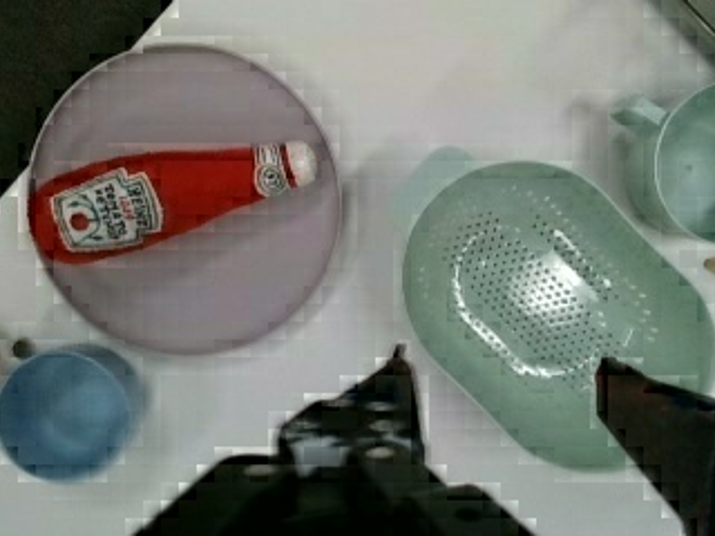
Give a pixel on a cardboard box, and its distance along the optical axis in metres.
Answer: Not in view
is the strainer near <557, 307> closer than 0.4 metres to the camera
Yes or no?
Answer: No
